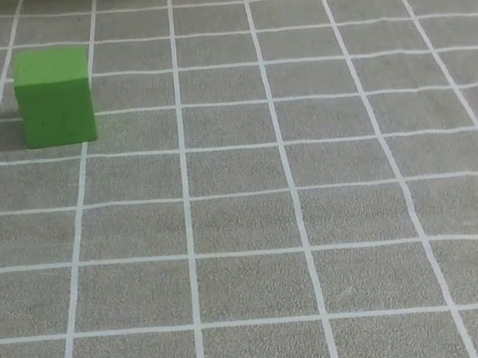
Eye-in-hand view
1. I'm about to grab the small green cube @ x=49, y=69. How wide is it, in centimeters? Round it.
3 cm wide.
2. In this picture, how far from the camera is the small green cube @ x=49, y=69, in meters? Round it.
Looks like 0.35 m.
